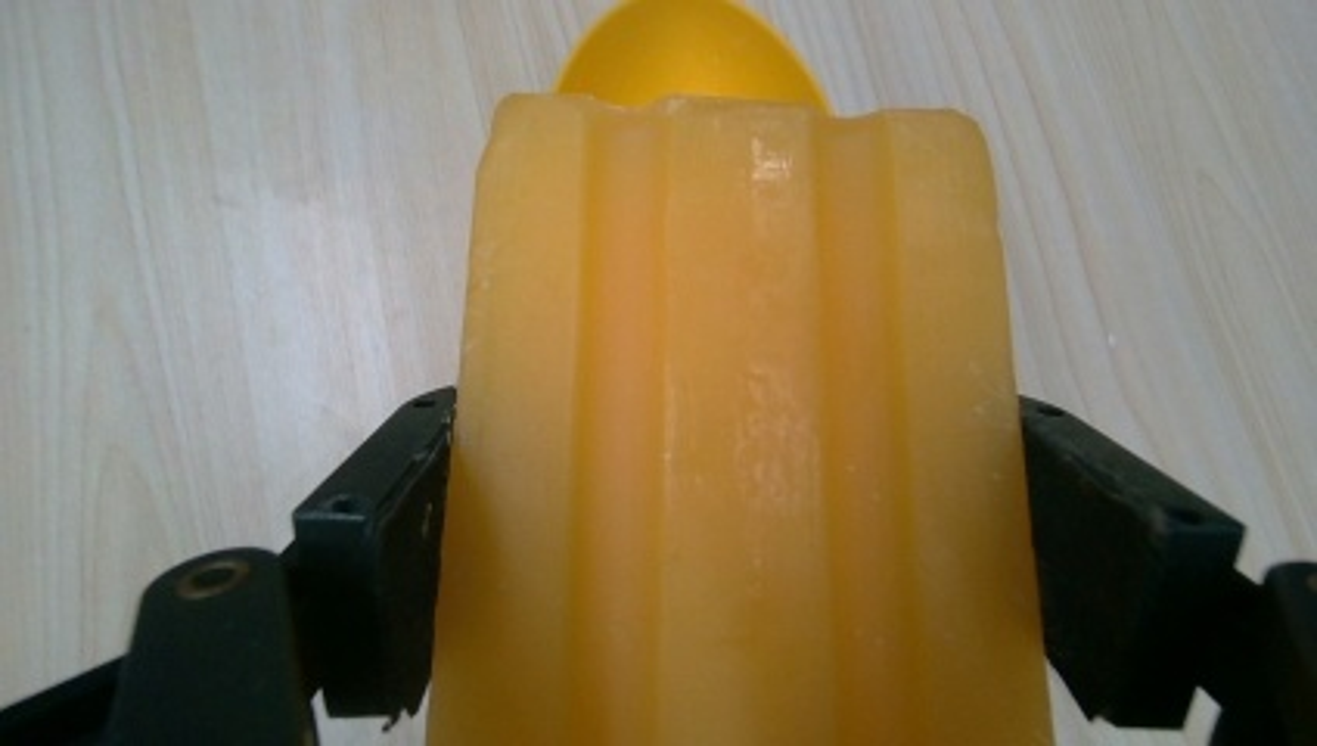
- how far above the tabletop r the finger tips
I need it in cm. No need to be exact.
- 9 cm
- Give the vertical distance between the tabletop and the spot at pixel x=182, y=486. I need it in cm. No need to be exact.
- 0 cm
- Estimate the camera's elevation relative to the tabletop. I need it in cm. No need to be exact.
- 20 cm
